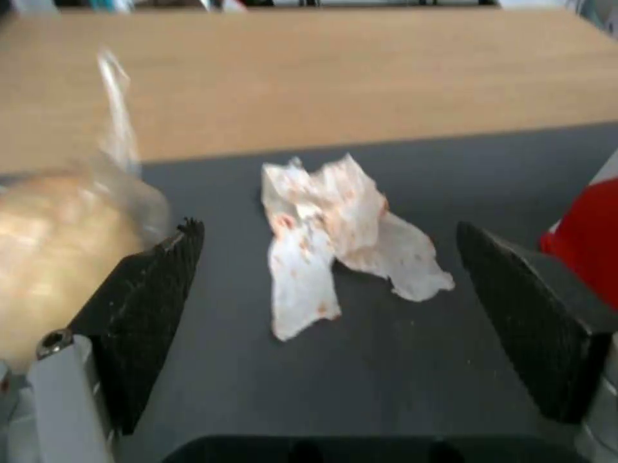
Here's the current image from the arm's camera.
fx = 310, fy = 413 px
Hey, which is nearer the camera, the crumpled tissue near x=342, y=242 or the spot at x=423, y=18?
the crumpled tissue near x=342, y=242

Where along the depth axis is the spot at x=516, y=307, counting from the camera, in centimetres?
approx. 9.1 centimetres

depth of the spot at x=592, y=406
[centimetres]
approx. 7.0 centimetres

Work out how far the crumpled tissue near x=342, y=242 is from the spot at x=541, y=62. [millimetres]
approx. 369 millimetres

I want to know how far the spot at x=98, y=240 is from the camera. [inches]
approx. 5.7 inches

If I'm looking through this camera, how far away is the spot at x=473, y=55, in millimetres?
approx. 382 millimetres

